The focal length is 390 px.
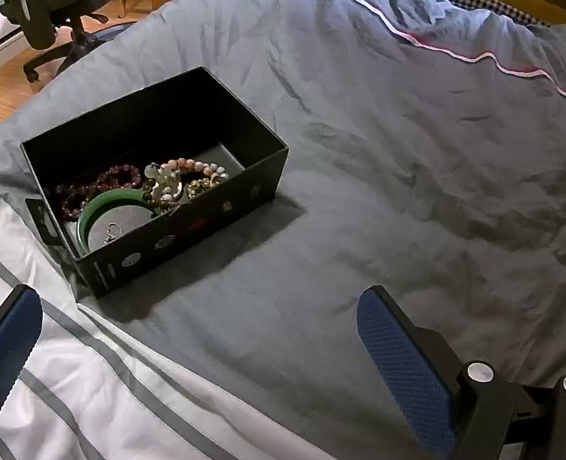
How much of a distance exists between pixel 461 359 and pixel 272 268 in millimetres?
156

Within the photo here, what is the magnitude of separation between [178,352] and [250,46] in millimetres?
333

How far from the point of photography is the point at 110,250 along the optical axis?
0.744ft

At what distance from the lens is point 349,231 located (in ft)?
1.013

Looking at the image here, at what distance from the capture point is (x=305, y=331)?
0.256 metres

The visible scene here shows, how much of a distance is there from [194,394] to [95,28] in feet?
6.474

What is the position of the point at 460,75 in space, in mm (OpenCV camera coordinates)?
(232, -180, 425)

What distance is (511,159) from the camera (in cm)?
34.2

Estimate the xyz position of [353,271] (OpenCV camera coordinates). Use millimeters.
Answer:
(53, 31, 287)

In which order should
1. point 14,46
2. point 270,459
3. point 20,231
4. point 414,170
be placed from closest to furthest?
point 270,459 → point 20,231 → point 414,170 → point 14,46

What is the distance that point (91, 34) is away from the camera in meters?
1.343

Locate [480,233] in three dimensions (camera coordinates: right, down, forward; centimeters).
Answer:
(17.2, 0.8, 30.6)

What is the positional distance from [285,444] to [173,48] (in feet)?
1.265

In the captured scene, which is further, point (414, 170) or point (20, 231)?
point (414, 170)

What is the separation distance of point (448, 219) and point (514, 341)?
0.394 ft

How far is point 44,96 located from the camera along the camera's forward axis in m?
0.322

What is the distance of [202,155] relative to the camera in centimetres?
34.8

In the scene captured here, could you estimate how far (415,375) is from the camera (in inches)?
3.40

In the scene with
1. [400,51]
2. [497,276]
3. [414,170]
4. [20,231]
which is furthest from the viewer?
[400,51]

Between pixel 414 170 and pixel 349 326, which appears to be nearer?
pixel 349 326

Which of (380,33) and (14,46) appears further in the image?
(14,46)

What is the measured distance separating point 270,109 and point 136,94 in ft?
0.456

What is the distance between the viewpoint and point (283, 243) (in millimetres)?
301
